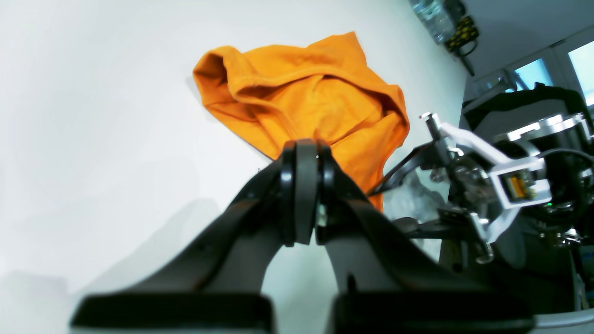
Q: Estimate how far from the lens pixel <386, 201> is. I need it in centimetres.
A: 35
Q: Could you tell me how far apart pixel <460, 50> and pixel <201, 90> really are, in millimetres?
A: 1072
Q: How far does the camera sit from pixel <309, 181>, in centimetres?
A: 9
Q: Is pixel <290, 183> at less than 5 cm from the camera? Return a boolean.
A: False
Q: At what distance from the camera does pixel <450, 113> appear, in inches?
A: 26
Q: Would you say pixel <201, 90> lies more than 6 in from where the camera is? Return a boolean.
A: True
